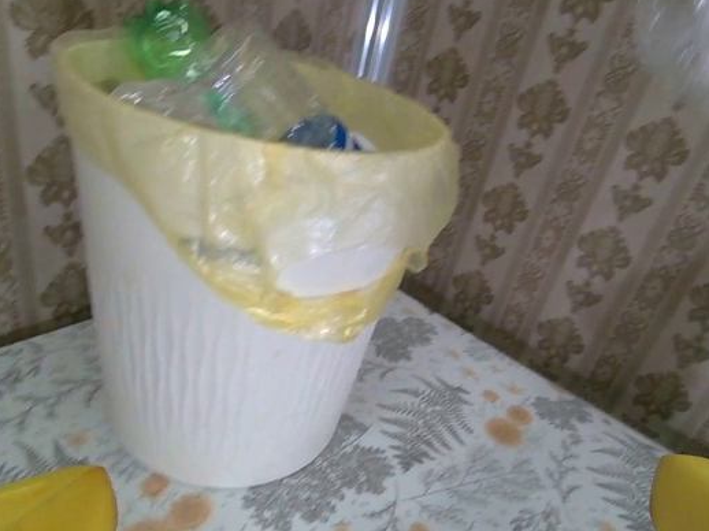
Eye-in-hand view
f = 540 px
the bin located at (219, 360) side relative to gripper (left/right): left
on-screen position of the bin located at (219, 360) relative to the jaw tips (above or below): above
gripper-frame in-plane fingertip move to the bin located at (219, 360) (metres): 0.101 left / 0.123 down
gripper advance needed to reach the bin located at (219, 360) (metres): 0.228
